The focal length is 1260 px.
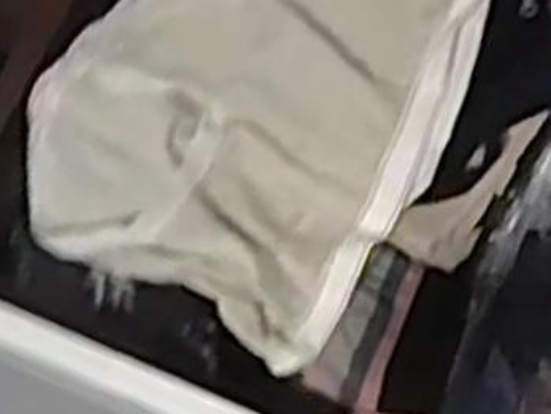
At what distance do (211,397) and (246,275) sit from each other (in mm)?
77

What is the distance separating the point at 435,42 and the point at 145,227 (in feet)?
0.65

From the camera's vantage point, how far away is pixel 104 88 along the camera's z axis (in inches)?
30.00

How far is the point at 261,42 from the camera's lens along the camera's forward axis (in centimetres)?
74.8

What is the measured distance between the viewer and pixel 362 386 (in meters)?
0.72

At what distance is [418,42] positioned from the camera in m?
0.74

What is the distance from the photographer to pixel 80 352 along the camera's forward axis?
686 mm

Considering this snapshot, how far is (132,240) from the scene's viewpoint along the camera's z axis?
0.72m

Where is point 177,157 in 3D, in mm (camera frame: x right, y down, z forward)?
(-57, -29, 746)

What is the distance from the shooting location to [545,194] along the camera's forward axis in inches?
31.77

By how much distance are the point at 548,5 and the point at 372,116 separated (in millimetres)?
146

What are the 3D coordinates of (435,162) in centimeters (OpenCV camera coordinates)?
(9.1, -2.5, 71.3)

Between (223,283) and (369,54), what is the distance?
0.16m

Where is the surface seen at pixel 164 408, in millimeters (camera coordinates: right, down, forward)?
(-58, 107, 674)

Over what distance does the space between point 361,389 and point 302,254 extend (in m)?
0.08

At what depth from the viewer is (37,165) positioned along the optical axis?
775 millimetres

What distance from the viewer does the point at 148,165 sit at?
28.79 inches
